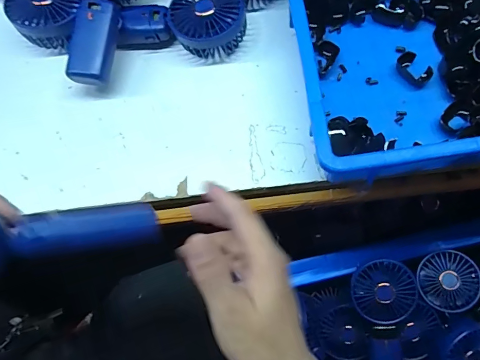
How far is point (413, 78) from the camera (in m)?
0.421
